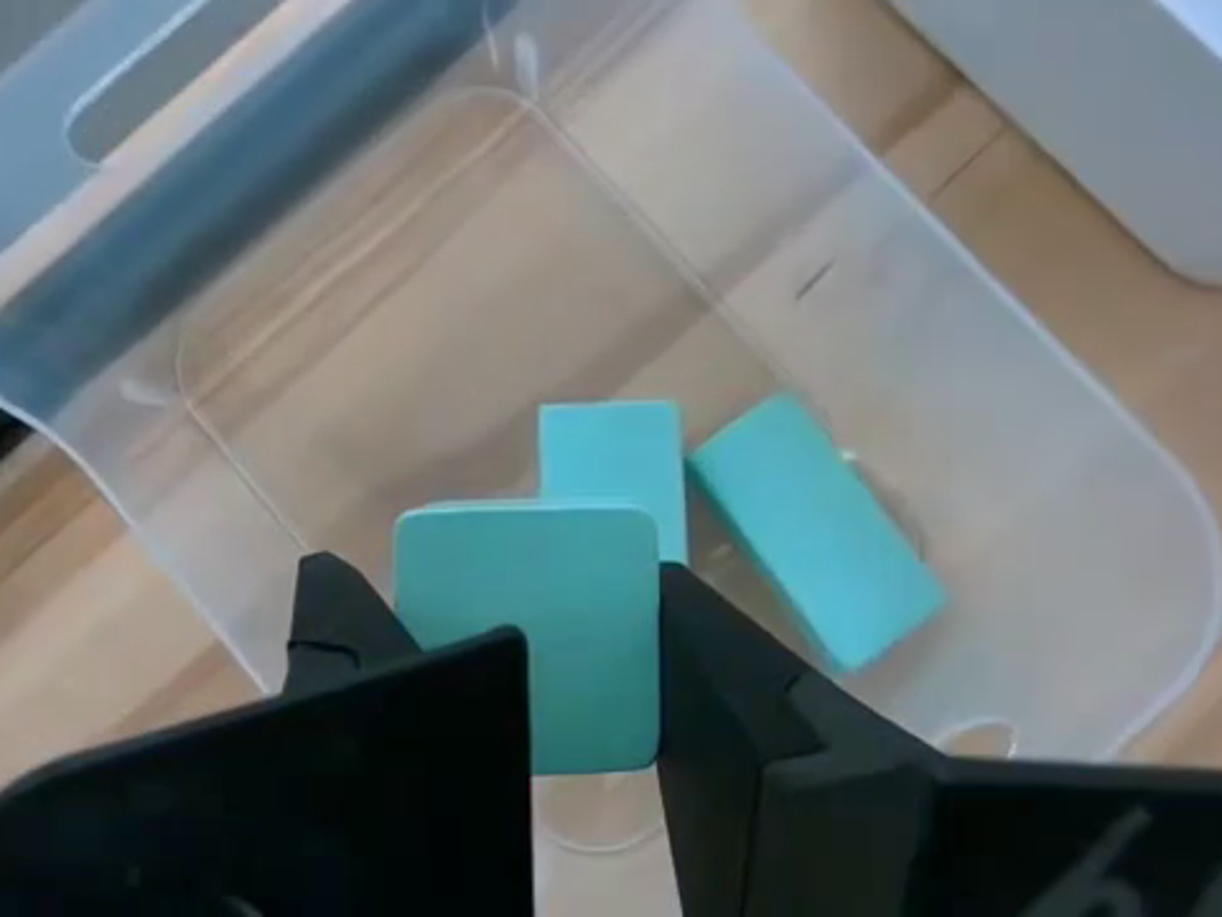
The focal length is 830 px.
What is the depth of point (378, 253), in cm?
21.5
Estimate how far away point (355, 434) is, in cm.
21.1
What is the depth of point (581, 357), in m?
0.210
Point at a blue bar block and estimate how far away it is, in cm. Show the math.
Position in the image: (607, 444)
Edges: (540, 482), (683, 482)
Span in pixels = 683 − 540 = 143 px
Real span ≈ 3.0 cm
Depth = focal length × real span ÷ span in pixels = 830 × 3.0 ÷ 143 = 17.4 cm
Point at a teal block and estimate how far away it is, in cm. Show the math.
Position in the image: (810, 523)
Edges: (733, 421), (898, 641)
Span in pixels = √((898 − 733)² + (641 − 421)²) = 275 px
Real span ≈ 6.0 cm
Depth = focal length × real span ÷ span in pixels = 830 × 6.0 ÷ 275 = 18.1 cm
